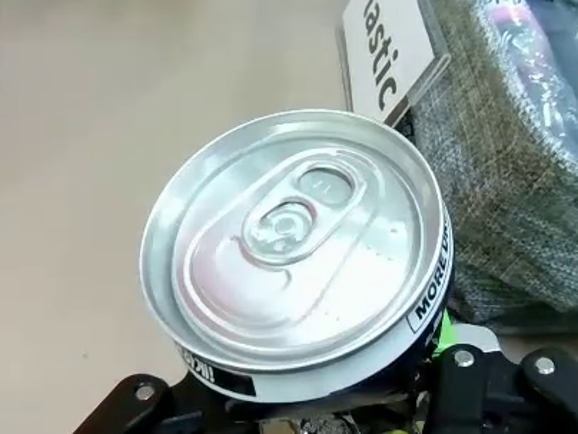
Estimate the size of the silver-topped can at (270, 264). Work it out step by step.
True size ≈ 5.8 cm
Edge pixels: (149, 305), (444, 207)
Size in the image = √((444 − 149)² + (305 − 207)²) = 311 px
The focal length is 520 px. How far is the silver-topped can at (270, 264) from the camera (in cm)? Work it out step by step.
Distance from the camera = focal length × true size / size in the image = 520 × 5.8 / 311 = 9.7 cm
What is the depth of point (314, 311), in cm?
8.7
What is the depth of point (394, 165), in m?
0.10
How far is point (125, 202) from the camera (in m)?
0.25
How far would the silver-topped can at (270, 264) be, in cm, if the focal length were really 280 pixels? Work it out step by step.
Distance from the camera = focal length × true size / size in the image = 280 × 5.8 / 311 = 5.2 cm
